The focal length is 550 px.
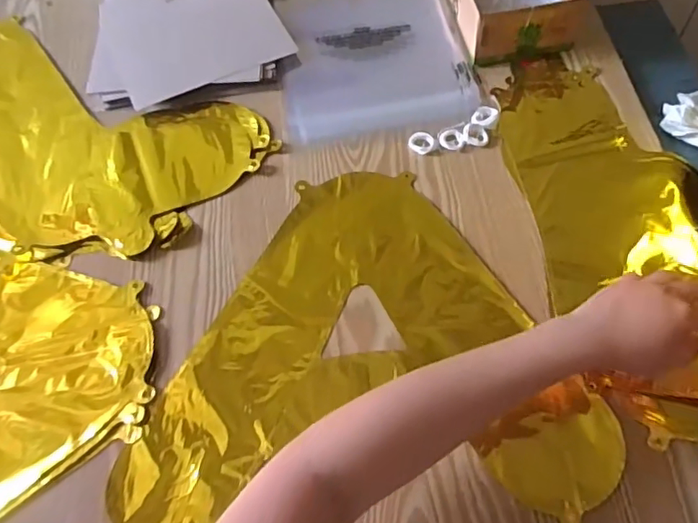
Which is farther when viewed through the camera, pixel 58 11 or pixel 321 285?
pixel 58 11

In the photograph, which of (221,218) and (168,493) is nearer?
(168,493)

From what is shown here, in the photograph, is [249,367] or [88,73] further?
[88,73]

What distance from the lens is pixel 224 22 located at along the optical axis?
2.256 feet

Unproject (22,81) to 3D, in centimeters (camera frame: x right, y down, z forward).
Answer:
(-37.5, -20.9, 69.6)

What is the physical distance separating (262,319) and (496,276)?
220mm

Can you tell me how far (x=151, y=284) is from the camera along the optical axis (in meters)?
0.548

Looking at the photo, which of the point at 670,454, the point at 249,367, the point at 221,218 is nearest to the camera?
the point at 670,454

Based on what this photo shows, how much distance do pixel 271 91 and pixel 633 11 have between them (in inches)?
19.16

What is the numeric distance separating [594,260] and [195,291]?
38.0cm

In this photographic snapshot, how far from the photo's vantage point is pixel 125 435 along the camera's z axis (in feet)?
1.571

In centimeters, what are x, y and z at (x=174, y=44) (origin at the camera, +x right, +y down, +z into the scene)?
(-19.9, -25.4, 67.5)

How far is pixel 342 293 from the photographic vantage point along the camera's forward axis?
516 mm

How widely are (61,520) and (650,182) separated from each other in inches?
23.88

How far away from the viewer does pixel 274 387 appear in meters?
0.485

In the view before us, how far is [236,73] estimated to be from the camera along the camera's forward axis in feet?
2.177

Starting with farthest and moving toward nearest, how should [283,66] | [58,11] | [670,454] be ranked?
[58,11] > [283,66] > [670,454]

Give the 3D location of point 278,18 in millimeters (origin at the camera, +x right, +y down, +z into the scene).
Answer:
(-82, -297, 691)

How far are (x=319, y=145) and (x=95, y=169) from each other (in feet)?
0.777

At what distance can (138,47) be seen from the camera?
67.8 centimetres

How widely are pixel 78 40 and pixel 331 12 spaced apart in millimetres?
307

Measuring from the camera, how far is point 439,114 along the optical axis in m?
0.606

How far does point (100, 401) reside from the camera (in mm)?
492
